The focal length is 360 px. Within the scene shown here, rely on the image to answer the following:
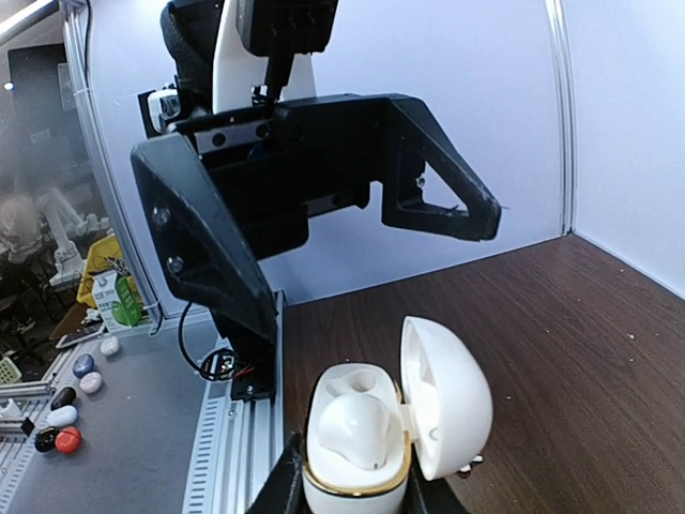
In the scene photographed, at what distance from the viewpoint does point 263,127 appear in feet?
0.515

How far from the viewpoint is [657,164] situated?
48.8 centimetres

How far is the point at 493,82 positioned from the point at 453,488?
2.387 ft

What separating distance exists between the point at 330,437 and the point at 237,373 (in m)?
0.515

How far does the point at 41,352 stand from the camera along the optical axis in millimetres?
2023

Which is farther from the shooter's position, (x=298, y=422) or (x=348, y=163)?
(x=298, y=422)

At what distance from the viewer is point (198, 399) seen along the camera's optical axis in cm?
49.8

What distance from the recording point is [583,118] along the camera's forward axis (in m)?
0.665

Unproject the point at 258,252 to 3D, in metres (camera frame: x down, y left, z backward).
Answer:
(-0.001, 0.041, -0.165)

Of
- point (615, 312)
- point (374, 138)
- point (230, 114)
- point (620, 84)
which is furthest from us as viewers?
point (620, 84)

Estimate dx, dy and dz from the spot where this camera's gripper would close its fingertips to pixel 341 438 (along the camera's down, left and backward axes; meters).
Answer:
(-0.017, 0.003, 0.025)

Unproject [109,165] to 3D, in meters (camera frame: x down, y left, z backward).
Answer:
(-0.179, 0.477, -0.606)

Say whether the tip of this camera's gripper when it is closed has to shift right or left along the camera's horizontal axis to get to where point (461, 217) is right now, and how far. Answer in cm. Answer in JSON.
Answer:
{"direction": "right", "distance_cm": 4.5}

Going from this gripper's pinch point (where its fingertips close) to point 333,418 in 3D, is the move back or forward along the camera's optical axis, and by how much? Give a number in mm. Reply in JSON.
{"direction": "back", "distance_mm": 22}

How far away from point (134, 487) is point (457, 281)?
647mm

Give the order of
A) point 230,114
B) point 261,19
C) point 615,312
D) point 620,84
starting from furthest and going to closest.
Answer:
point 620,84, point 615,312, point 230,114, point 261,19

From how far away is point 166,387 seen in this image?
1.745 feet

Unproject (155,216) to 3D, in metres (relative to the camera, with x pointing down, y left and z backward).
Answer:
(-0.014, 0.070, -0.119)

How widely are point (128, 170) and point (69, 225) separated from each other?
2.241ft

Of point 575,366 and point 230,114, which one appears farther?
point 575,366

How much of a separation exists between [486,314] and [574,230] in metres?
0.439

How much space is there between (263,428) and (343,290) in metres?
0.383

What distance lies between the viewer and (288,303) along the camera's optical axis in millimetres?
769

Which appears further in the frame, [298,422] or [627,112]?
[627,112]

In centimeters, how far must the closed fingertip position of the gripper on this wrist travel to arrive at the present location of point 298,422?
39.0

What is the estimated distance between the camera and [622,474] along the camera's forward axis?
25.7 centimetres

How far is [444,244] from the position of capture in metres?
0.769
